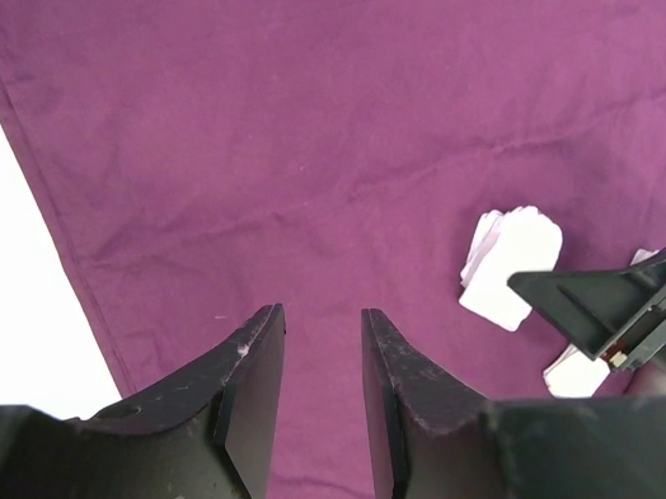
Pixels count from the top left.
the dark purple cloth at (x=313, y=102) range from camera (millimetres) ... 331
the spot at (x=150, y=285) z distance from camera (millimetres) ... 316
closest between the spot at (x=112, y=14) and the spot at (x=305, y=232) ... spot at (x=112, y=14)
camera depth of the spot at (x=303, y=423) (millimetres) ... 371
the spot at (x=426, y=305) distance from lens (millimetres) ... 387
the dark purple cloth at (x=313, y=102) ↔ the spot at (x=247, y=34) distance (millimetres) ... 57
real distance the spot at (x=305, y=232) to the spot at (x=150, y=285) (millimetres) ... 107
